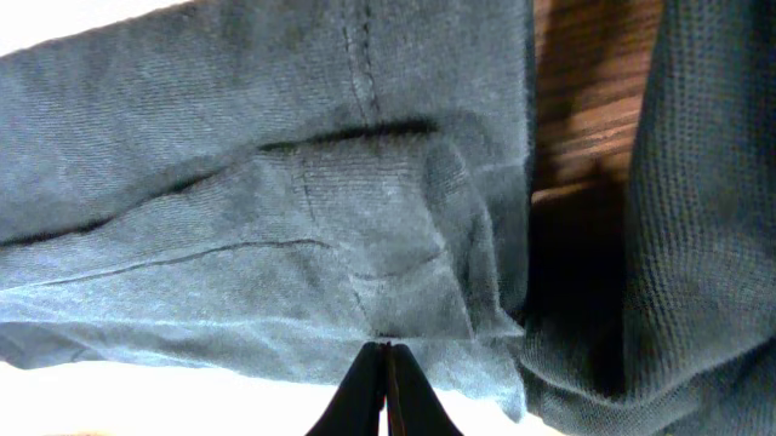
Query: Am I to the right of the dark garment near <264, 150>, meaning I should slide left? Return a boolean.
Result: True
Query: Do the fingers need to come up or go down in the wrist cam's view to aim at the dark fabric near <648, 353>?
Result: up
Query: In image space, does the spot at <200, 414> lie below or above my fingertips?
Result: Below
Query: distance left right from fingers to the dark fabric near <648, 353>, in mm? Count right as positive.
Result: +41
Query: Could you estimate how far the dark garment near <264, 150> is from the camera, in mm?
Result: 74
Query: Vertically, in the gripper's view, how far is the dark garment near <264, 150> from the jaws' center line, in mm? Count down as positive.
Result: -52
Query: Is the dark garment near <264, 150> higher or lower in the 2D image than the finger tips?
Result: Higher
